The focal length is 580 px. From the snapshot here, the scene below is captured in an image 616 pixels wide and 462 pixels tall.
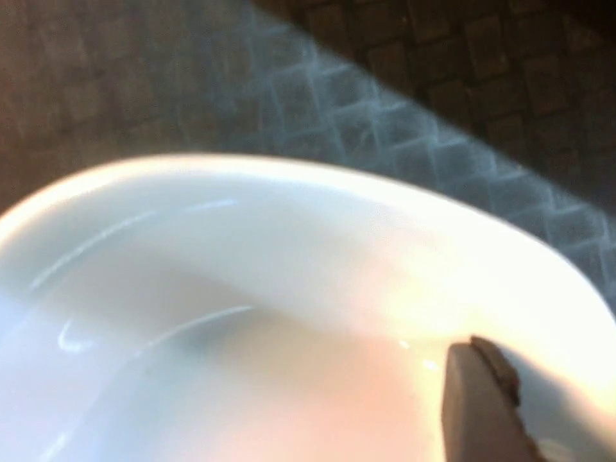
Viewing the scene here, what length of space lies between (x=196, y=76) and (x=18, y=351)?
7.0 centimetres

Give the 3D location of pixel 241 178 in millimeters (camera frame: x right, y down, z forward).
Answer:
(-14, -11, 120)

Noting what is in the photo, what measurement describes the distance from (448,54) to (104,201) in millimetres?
76

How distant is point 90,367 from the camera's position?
13.3cm

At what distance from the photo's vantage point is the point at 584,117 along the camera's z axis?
0.120 metres

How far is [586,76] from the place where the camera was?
0.392 ft

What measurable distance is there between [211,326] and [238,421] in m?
0.022

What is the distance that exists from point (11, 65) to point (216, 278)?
0.192 ft

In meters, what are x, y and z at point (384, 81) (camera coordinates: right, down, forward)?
(0.016, -0.031, 0.119)

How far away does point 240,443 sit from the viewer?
0.434 ft

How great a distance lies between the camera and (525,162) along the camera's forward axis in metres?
0.122

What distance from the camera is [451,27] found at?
11.8 centimetres

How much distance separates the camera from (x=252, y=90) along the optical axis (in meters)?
0.119

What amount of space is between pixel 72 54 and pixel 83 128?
0.046ft

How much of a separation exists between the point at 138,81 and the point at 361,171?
1.89 inches

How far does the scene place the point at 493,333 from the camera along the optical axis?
11.9 centimetres

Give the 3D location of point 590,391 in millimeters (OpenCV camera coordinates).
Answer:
(52, 30, 105)

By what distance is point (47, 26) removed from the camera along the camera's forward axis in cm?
11.7
